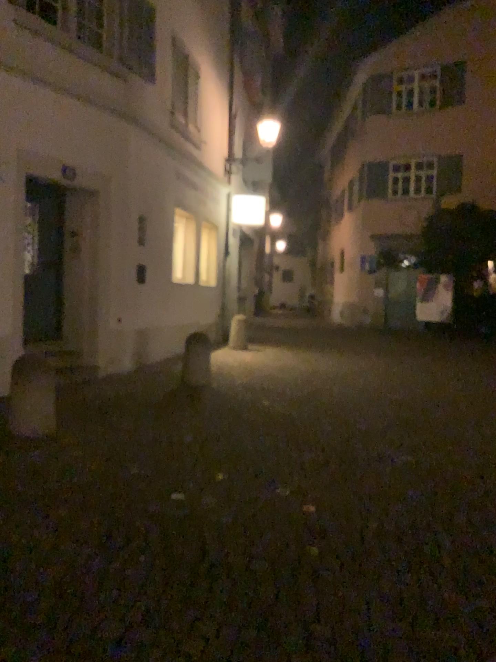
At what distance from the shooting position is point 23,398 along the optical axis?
4.75 meters

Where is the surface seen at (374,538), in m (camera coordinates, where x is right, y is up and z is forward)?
(0.75, -1.25, 3.28)

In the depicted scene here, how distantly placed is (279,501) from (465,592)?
1.29 m

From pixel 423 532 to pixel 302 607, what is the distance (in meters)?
1.17

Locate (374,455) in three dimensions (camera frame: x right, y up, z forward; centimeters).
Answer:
(110, -113, 482)

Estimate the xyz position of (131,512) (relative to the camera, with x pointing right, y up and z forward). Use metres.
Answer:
(-0.70, -1.15, 3.42)

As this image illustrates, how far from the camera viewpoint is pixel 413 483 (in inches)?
165

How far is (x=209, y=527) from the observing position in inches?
129

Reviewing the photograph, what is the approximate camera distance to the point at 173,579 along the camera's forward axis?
8.95 feet

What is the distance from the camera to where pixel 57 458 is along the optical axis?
422 centimetres

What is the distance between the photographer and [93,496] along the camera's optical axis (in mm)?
3598

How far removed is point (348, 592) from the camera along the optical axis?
106 inches

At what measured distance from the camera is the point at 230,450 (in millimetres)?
4707

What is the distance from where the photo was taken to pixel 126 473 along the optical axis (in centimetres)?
403
